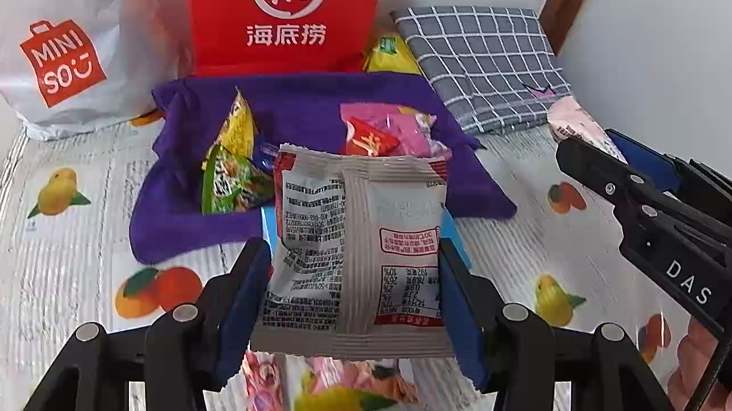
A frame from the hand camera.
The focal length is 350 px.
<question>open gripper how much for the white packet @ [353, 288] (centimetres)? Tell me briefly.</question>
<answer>Edge to edge, the white packet @ [353, 288] spans 5.1 cm.</answer>
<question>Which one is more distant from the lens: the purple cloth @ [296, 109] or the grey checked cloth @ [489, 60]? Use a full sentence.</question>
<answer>Of the purple cloth @ [296, 109] and the grey checked cloth @ [489, 60], the more distant from the viewpoint is the grey checked cloth.</answer>
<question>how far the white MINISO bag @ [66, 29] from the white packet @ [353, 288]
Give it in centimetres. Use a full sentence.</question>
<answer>Going straight from the white MINISO bag @ [66, 29] to the white packet @ [353, 288] covers 35.9 cm.</answer>
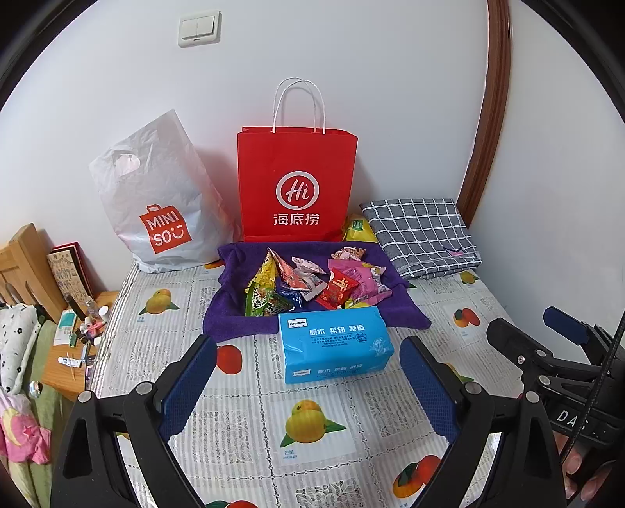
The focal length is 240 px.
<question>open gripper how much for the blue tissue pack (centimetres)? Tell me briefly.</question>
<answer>Edge to edge, the blue tissue pack spans 9.6 cm.</answer>
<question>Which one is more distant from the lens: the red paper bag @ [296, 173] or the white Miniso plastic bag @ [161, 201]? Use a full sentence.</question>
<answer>Of the red paper bag @ [296, 173] and the white Miniso plastic bag @ [161, 201], the more distant from the viewpoint is the red paper bag.</answer>
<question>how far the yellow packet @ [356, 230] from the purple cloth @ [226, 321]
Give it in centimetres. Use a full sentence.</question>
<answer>Going straight from the yellow packet @ [356, 230] to the purple cloth @ [226, 321] covers 36.9 cm.</answer>
